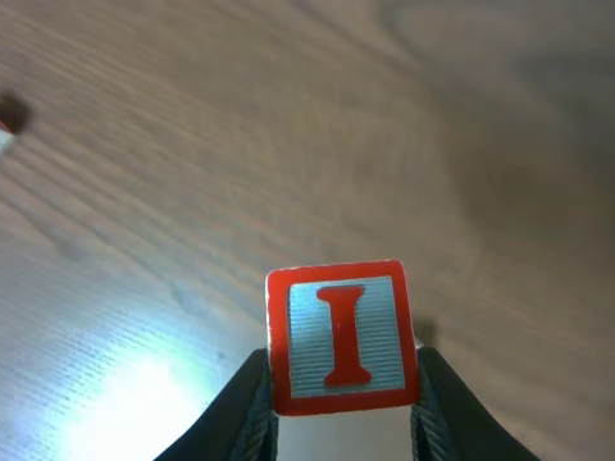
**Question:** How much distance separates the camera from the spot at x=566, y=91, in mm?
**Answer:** Looks like 270 mm.

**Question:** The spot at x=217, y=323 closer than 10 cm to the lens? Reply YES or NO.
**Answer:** NO.

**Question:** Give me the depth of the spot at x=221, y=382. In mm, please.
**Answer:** 271 mm from the camera.

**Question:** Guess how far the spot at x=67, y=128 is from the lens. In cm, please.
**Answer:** Roughly 29.1 cm.

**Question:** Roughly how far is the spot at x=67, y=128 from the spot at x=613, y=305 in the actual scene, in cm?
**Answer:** Straight line: 38.3 cm.

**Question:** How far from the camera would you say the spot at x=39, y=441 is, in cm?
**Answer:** 27.6 cm, roughly.

